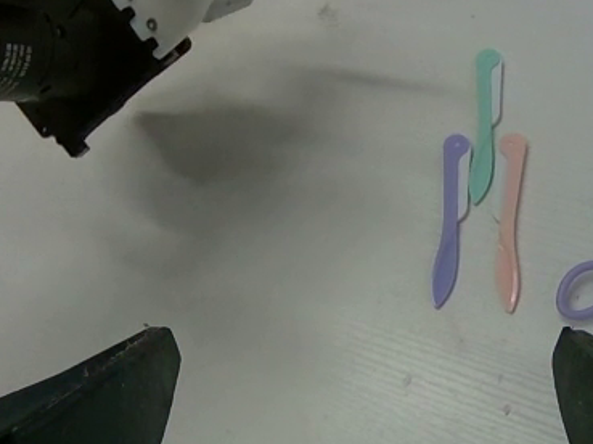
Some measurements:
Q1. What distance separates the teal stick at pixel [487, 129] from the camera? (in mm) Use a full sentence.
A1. The teal stick at pixel [487, 129] lies at roughly 364 millimetres from the camera.

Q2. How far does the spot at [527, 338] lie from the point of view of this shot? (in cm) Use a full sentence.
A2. Seen from the camera, the spot at [527, 338] lies at a depth of 31 centimetres.

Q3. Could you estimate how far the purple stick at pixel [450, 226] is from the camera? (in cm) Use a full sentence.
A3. The purple stick at pixel [450, 226] is at a depth of 35 centimetres.

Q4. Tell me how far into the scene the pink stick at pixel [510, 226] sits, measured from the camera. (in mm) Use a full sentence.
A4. From the lens, the pink stick at pixel [510, 226] is about 333 millimetres away.

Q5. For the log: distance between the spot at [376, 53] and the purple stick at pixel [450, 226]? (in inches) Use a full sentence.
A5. The distance from the spot at [376, 53] to the purple stick at pixel [450, 226] is 6 inches.

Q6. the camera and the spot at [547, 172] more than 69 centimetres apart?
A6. No

